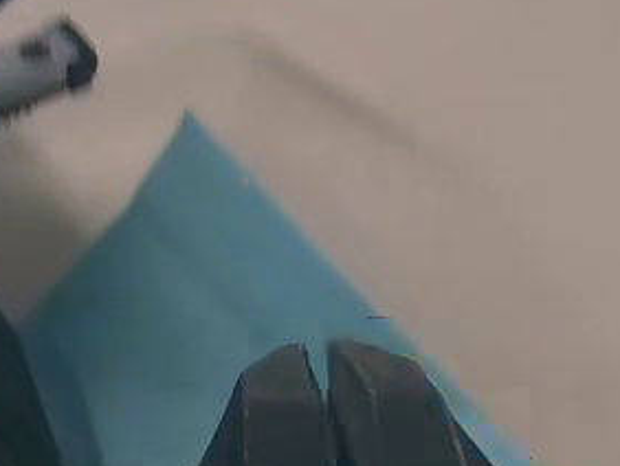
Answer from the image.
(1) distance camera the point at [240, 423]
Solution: That's 7.3 cm.
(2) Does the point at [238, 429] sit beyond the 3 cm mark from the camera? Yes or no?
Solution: yes
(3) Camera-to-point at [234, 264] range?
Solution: Maybe 14.9 cm.
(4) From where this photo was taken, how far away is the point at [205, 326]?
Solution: Around 14.2 cm.
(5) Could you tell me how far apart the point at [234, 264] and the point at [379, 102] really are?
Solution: Estimated: 6.7 cm.
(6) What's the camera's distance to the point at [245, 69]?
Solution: Its depth is about 21.4 cm.
